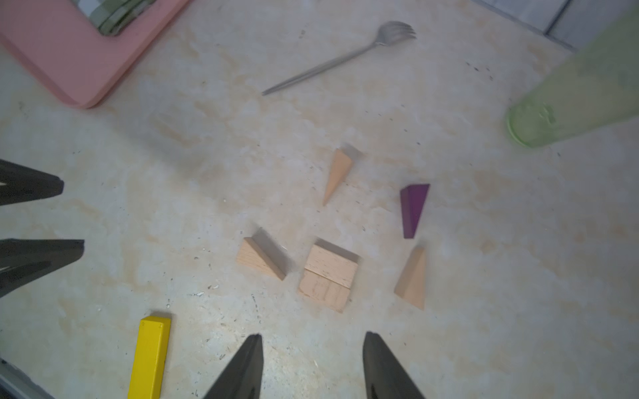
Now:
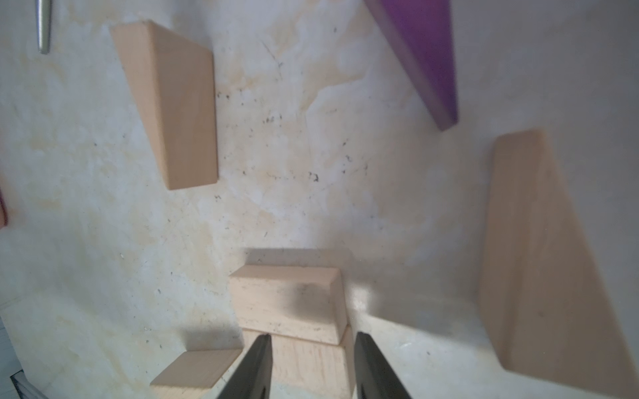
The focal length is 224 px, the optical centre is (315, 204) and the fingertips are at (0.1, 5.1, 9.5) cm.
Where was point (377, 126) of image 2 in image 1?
[389, 226]
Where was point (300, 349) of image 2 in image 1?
[331, 286]
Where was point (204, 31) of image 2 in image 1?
[352, 161]
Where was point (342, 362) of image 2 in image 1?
[347, 296]
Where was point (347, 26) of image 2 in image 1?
[393, 198]
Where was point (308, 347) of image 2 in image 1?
[335, 286]
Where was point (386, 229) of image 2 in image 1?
[378, 257]
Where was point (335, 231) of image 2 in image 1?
[362, 250]
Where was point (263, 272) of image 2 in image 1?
[329, 249]
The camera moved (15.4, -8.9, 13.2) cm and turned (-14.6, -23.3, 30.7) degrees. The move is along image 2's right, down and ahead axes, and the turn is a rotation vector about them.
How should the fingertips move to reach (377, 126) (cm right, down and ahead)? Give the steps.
Match in image 1: (389, 226)
Lens distortion: small
Corrected for the turn = (389, 226) rotated by (14.6, 23.3, -30.7) degrees = (498, 85)
Parallax in x = 498 - 377 = 121 px
Pixels from centre = 498 - 315 = 183 px
Depth = (focal length * move right - pixels from centre * move ahead) / parallax = (224 * 15.4 - 183 * 13.2) / 121 = (3449.6 - 2415.6) / 121 = 1034 / 121 = 8.5 cm
Right of the camera: about 2.3 cm
Down from the camera: about -2.8 cm
From the fingertips = (right, down, depth) - fingertips = (2.3, -2.8, 8.5) - (0.1, 5.1, 9.5) = (2.2, -7.9, -1.0) cm
Between the fingers? no
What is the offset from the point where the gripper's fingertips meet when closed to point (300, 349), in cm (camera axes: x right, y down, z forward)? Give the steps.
Match in image 1: (331, 286)
Lens distortion: small
Corrected for the turn = (331, 286) rotated by (14.6, 23.3, -30.7) degrees = (454, 188)
Parallax in y = 188 - 349 = -161 px
Pixels from centre = 188 - 204 = -16 px
Depth = (focal length * move down - pixels from centre * move ahead) / parallax = (224 * (-8.9) - (-16) * 13.2) / (-161) = (-1993.6 - (-211.2)) / (-161) = -1782.4 / (-161) = 11.1 cm
Right of the camera: about -0.7 cm
Down from the camera: about 6.7 cm
From the fingertips = (right, down, depth) - fingertips = (-0.7, 6.7, 11.1) - (0.1, 5.1, 9.5) = (-0.8, 1.6, 1.6) cm
Between the fingers? no
